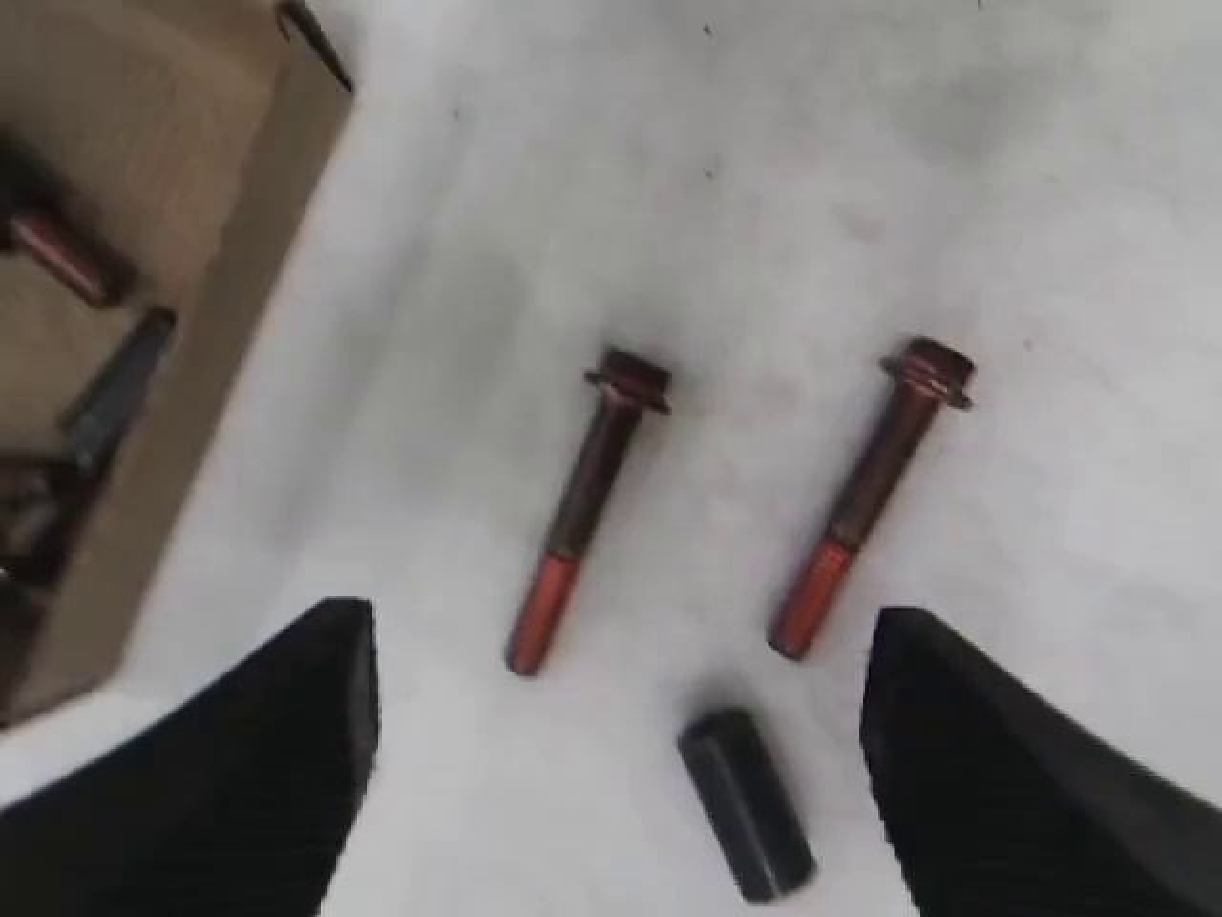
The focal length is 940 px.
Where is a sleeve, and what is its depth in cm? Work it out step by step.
Position in the image: (745, 803)
Edges: (709, 820), (783, 788)
Size in the image = √((783 - 709)² + (820 - 788)²) = 81 px
Real size ≈ 1.7 cm
Depth = focal length × real size / size in the image = 940 × 1.7 / 81 = 19.7 cm
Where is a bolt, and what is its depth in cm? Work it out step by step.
Position in the image: (583, 514)
Edges: (519, 607), (643, 359)
Size in the image = √((643 - 519)² + (607 - 359)²) = 277 px
Real size ≈ 6.4 cm
Depth = focal length × real size / size in the image = 940 × 6.4 / 277 = 21.7 cm
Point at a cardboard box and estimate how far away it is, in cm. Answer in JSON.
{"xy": [203, 354], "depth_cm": 19.8}
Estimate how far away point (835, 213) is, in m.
0.218
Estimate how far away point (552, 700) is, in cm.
21.6
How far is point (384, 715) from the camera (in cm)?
21.8
